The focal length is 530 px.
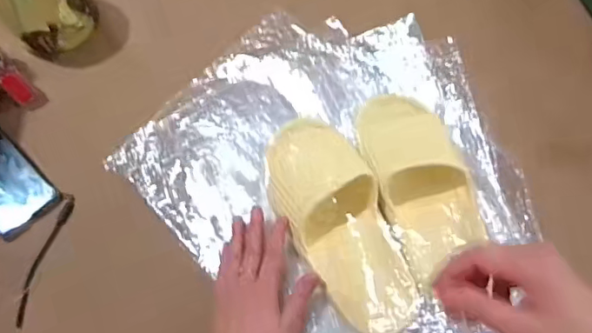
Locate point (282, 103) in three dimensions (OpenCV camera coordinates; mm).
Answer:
(-14, -78, 660)

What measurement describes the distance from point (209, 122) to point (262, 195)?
4.69 inches

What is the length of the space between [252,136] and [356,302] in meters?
0.246

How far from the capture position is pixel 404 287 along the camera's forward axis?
467 millimetres

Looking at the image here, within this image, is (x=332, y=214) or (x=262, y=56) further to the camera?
(x=262, y=56)

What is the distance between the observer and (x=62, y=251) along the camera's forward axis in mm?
619

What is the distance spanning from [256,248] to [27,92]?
0.363 meters

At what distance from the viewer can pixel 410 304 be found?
0.461 m

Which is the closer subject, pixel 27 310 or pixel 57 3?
pixel 27 310

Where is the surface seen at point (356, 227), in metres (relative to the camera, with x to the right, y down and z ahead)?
(0.060, 0.059, 0.503)

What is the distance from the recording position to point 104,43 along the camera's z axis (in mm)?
744

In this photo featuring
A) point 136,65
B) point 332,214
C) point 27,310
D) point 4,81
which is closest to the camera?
point 332,214

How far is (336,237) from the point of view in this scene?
0.521 m

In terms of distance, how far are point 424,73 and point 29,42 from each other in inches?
20.04

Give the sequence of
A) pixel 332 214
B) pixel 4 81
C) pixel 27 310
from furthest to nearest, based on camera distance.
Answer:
pixel 4 81 > pixel 27 310 > pixel 332 214

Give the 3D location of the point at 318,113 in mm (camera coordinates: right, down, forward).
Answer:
(30, -65, 650)

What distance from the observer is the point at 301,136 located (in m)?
0.583

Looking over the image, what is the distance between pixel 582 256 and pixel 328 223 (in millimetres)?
316

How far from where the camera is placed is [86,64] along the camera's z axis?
72.6 cm

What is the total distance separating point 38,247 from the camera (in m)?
0.616

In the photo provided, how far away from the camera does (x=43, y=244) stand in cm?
61.8

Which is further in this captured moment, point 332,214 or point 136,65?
point 136,65

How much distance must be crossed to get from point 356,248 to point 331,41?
1.001 ft
